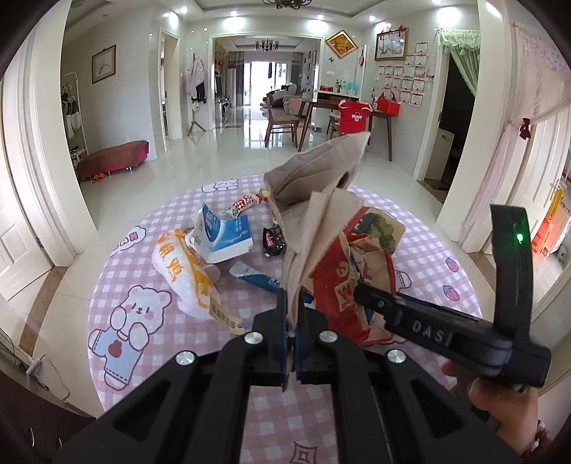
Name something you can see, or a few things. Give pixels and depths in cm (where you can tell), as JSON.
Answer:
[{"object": "dark snack wrapper", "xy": [273, 240], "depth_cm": 26.3}, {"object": "white-and-orange plastic bag", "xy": [182, 271]}, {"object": "red-and-brown bag", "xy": [339, 278], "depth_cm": 18.3}, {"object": "blue-and-white package", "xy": [225, 235], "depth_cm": 26.2}, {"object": "plain brown paper bag", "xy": [314, 178], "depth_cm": 13.2}, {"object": "red-and-white candy wrapper", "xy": [243, 205], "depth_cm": 32.3}]

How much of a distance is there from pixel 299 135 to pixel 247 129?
1231mm

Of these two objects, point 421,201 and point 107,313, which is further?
point 421,201

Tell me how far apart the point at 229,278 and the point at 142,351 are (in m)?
0.123

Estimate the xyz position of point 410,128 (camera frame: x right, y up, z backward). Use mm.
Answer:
(1609, 1444, -2285)

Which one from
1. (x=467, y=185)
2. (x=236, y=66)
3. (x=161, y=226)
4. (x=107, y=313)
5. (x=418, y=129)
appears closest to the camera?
(x=107, y=313)

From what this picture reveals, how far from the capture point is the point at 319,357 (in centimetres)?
7.1

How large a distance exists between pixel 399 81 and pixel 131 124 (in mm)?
3727

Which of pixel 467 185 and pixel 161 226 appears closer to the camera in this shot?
pixel 161 226

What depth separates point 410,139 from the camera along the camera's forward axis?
7.634 ft

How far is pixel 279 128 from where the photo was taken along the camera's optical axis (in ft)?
9.912

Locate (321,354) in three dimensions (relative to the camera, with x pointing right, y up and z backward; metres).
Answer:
(0.013, -0.043, -0.072)

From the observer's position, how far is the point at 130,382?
12.7 cm

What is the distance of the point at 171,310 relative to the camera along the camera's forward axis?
19.4 centimetres

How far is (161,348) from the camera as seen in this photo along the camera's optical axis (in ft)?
0.526

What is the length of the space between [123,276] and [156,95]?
313.1 cm

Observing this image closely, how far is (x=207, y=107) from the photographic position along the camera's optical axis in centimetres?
341.1

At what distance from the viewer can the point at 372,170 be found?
246.1 cm
